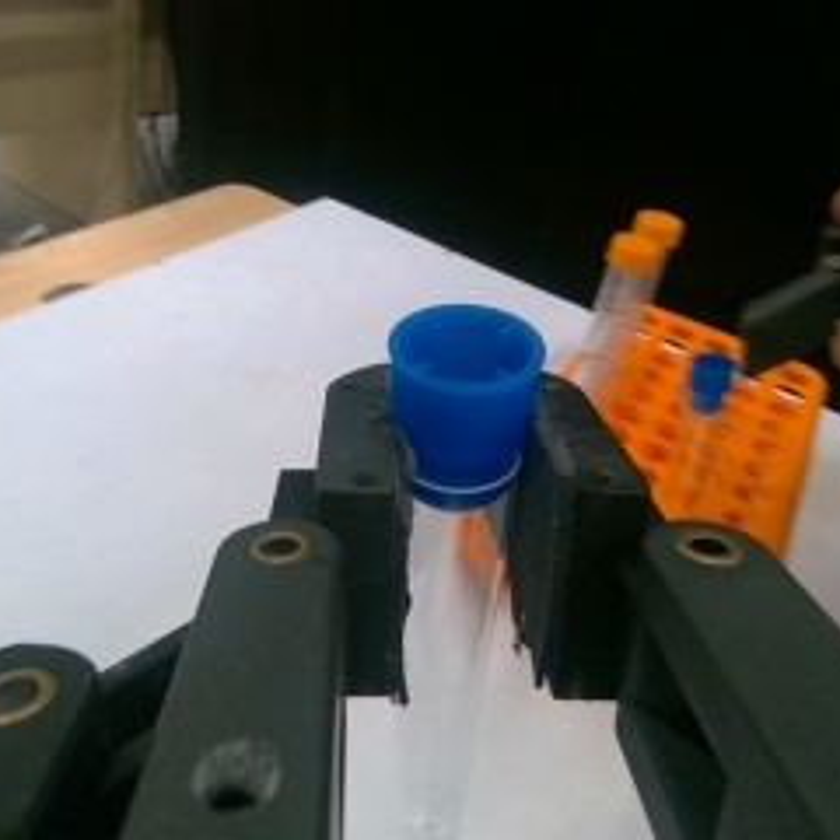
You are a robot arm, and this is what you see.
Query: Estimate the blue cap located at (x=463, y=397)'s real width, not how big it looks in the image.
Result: 1.7 cm
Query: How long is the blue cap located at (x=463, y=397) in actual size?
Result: 2.6 cm
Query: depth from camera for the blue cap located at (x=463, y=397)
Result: 8.9 cm
